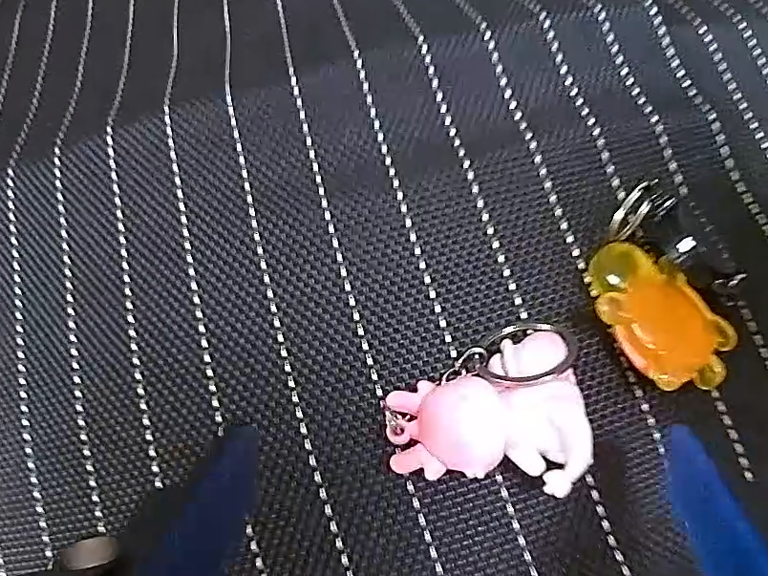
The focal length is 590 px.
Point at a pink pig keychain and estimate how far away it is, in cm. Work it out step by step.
Location: (513, 405)
Edge pixels: (385, 410), (585, 410)
Span in pixels = 585 - 385 = 200 px
Physical span ≈ 4.4 cm
Depth = focal length · physical span / span in pixels = 590 · 4.4 / 200 = 13.0 cm
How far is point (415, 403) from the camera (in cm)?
12.7
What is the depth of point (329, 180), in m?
0.158
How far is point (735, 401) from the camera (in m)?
0.140
